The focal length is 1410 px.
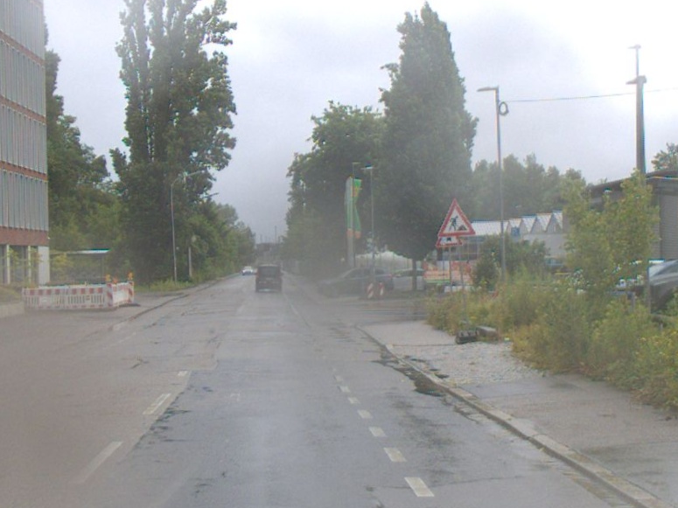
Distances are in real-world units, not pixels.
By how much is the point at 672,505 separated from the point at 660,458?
1.95m

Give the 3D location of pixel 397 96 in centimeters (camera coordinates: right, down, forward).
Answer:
(307, -790, 7453)

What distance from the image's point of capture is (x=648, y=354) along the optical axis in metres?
17.3

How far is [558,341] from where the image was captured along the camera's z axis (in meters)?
22.5

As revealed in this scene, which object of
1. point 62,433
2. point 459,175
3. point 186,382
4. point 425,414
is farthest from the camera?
point 459,175

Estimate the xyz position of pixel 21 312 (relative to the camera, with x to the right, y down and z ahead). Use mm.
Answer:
(-13669, 2409, 60514)

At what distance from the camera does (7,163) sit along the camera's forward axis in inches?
3045

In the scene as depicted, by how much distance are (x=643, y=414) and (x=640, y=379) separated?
72cm

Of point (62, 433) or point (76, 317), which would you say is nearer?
point (62, 433)

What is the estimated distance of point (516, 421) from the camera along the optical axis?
15.6 metres

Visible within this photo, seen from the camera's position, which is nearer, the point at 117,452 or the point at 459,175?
the point at 117,452

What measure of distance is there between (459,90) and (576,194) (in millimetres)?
51166

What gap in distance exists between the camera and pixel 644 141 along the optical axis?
977 inches

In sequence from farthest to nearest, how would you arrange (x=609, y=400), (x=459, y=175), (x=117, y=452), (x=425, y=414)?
(x=459, y=175) → (x=425, y=414) → (x=609, y=400) → (x=117, y=452)

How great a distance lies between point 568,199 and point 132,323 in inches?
1924

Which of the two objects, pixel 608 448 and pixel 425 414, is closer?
pixel 608 448

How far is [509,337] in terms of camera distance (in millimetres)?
30261

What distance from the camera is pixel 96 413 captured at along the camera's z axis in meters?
17.9

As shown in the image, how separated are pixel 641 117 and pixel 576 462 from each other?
1343cm

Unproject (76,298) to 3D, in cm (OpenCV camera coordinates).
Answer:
(-1192, 195, 6393)

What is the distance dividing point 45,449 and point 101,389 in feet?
25.9

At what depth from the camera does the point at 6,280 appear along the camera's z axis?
77256 millimetres

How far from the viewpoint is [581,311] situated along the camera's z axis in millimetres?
21705
